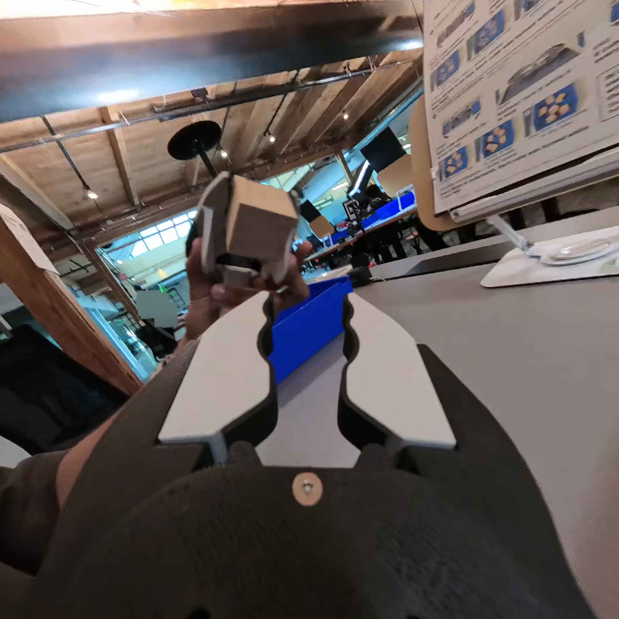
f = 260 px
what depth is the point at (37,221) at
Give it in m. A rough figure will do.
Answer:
Roughly 4.41 m from the viewpoint.
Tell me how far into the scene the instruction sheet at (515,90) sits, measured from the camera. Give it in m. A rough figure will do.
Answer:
Somewhere near 0.33 m.
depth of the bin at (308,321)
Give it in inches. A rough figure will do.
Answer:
About 21 in from the camera.
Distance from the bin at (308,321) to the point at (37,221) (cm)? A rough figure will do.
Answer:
roughly 621 cm
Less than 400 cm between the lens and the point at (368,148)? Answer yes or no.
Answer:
yes
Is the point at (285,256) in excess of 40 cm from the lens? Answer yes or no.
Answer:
no
